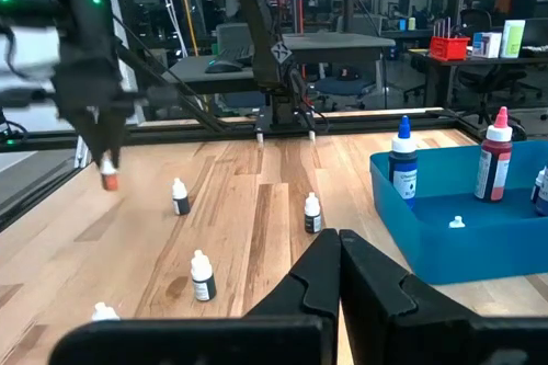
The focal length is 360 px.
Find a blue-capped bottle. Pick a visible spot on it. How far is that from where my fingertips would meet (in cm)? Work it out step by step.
Where the fingertips would meet: pixel (337, 243), depth: about 10.9 cm
Blue-capped bottle: pixel (402, 155), depth: about 41.8 cm
Forward = object depth - fingertip depth = 41.8 - 10.9 = 30.9 cm
Right of the fingertips: about 10.7 cm
Down from the fingertips: about -5.1 cm
Straight-line distance = sqrt(forward^2 + right^2 + down^2) = sqrt(30.9^2 + 10.7^2 + (-5.1)^2) = 33.1 cm
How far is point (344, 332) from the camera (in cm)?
28.5
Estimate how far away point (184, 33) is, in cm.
336.3
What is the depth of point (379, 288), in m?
0.07
